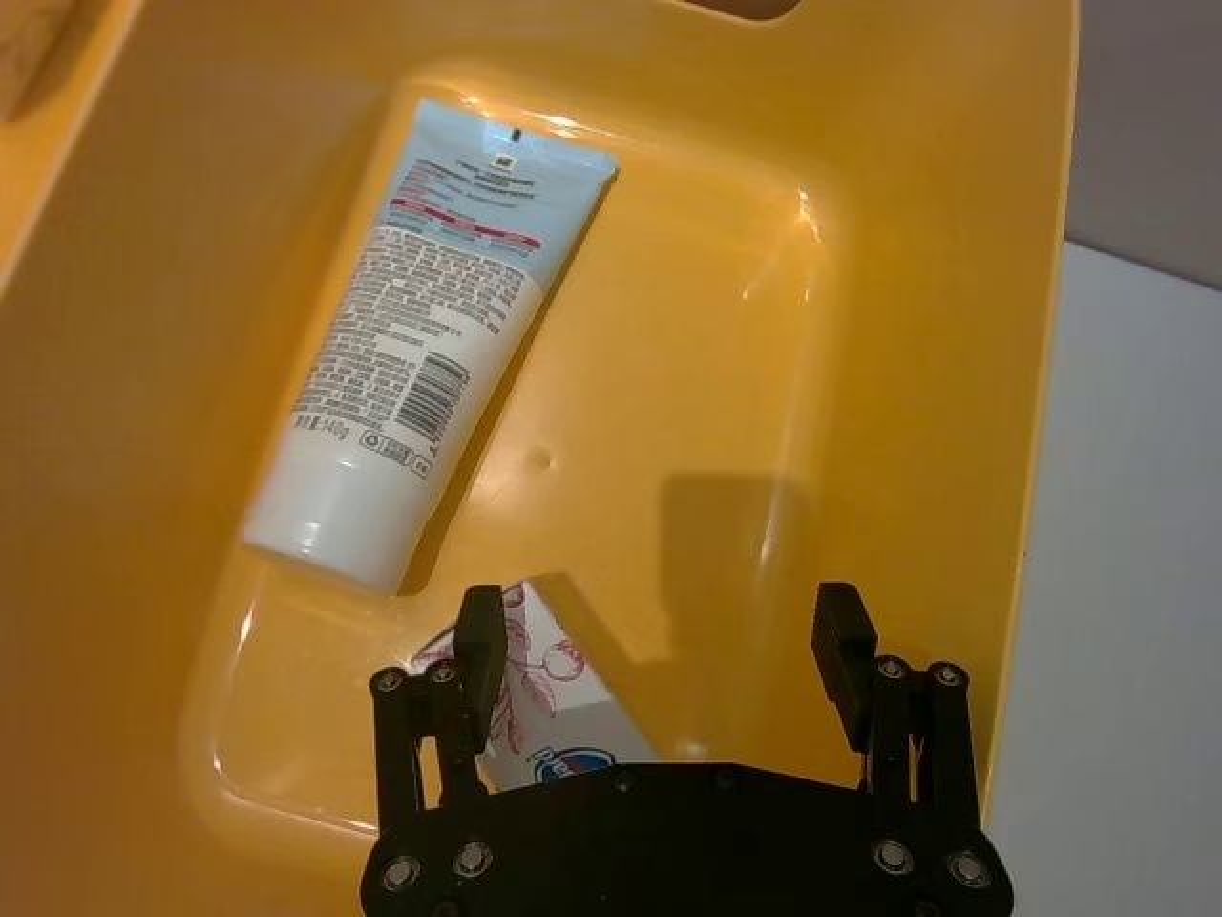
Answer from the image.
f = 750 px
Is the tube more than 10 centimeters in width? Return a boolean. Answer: False
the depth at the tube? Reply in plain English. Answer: It's about 25.9 centimeters away.
